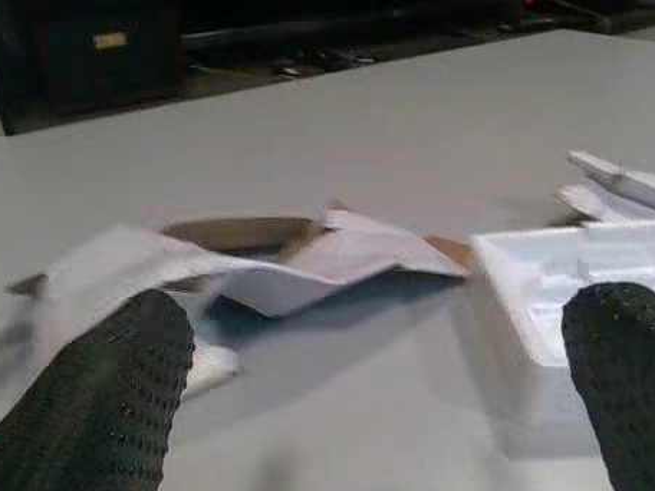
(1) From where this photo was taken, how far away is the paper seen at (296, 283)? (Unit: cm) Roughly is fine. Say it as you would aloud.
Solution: twenty-six centimetres
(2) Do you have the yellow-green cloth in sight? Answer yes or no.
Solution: no
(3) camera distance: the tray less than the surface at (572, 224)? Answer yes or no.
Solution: yes
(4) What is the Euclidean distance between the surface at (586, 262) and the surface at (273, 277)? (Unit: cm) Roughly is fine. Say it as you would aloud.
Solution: sixteen centimetres
